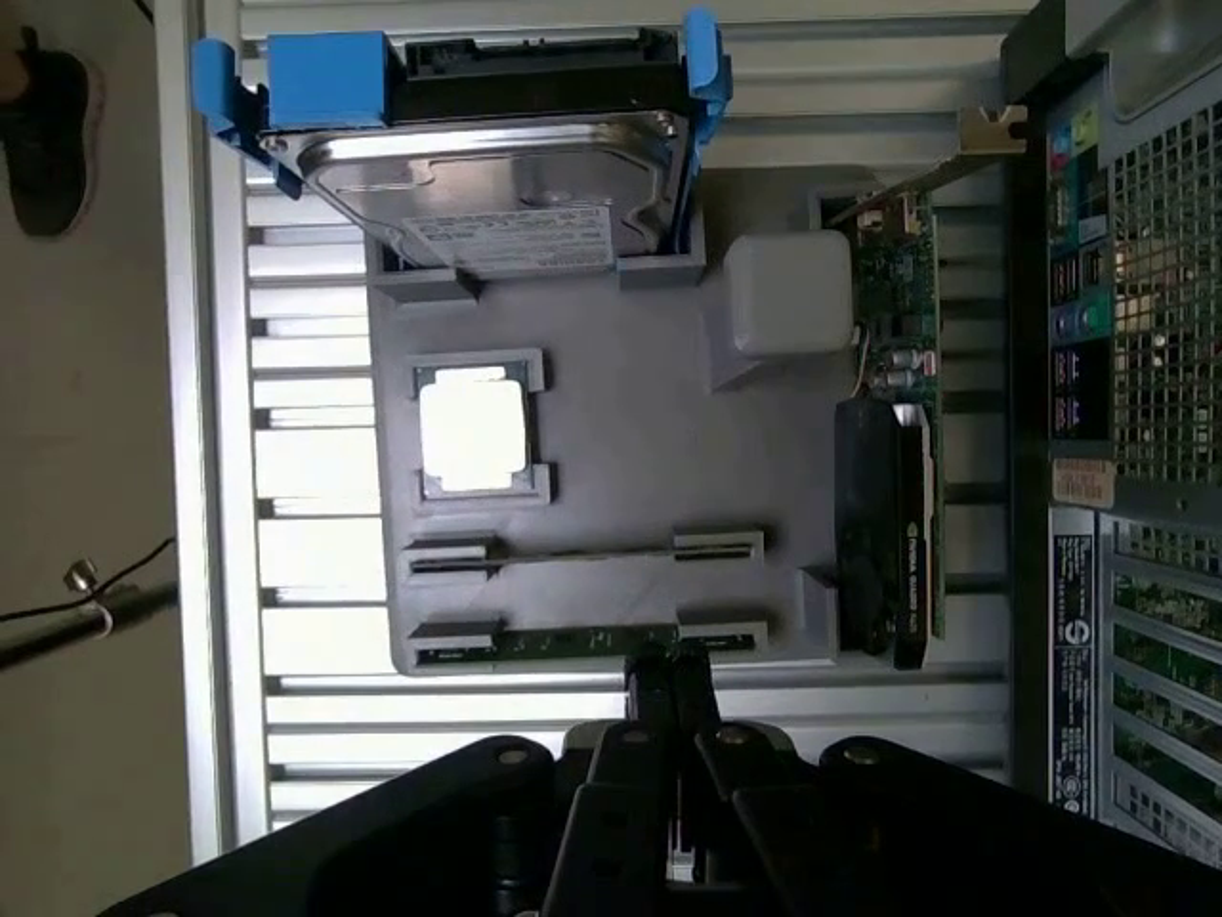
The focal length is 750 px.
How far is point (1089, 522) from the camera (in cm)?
30.3
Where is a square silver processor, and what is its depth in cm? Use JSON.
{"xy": [474, 425], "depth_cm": 30.6}
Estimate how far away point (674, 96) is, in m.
0.166
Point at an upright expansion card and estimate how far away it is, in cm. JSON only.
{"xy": [898, 478], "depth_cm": 24.5}
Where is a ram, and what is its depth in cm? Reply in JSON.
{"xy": [543, 640], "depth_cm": 31.3}
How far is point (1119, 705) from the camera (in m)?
0.291
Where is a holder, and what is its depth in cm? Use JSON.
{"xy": [629, 459], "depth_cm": 31.7}
